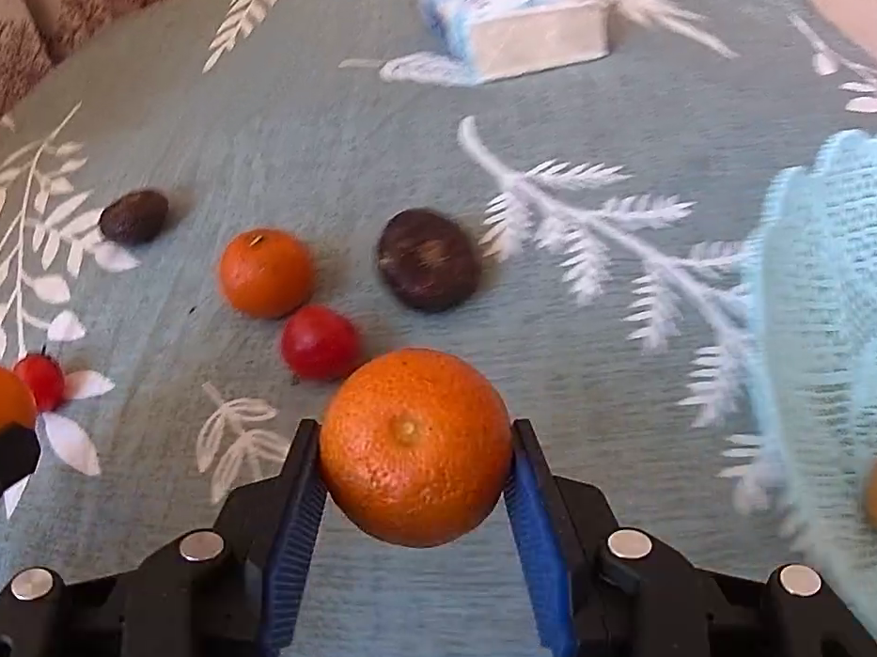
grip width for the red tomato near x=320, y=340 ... 2.9 centimeters
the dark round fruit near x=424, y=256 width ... 3.7 centimeters
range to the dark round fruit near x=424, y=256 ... 21.7 centimeters
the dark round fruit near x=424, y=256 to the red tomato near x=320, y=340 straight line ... 5.1 centimeters
